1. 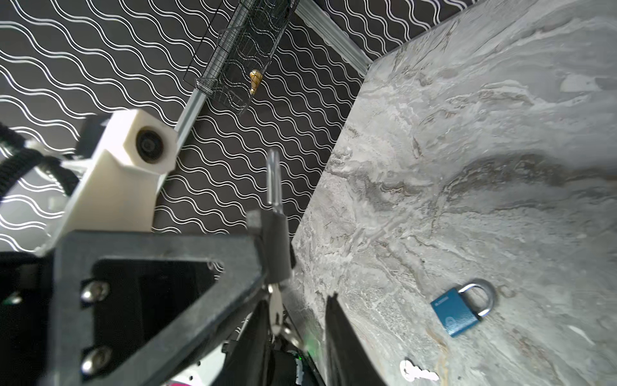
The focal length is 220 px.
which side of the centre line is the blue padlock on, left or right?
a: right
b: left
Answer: a
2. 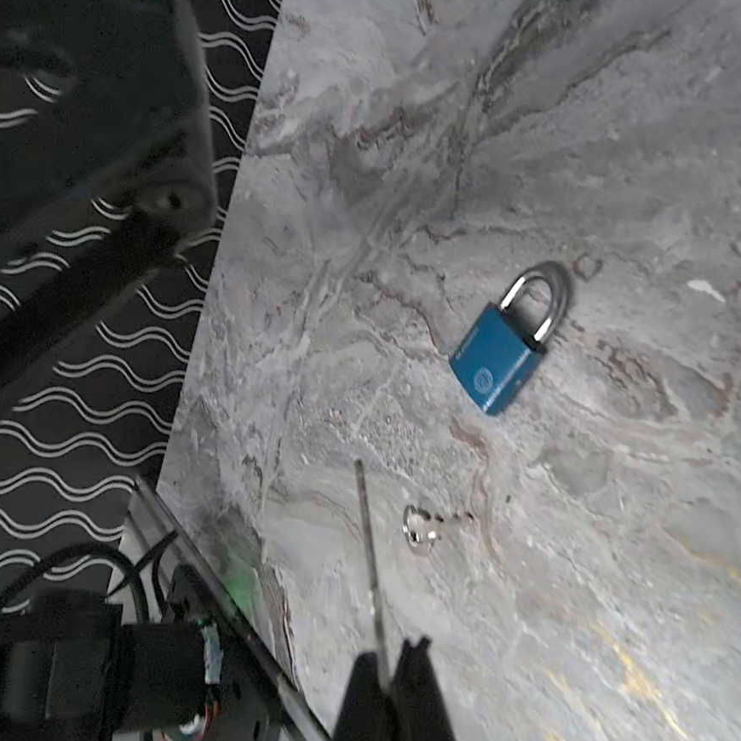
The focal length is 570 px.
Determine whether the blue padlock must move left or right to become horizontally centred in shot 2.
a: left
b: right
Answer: a
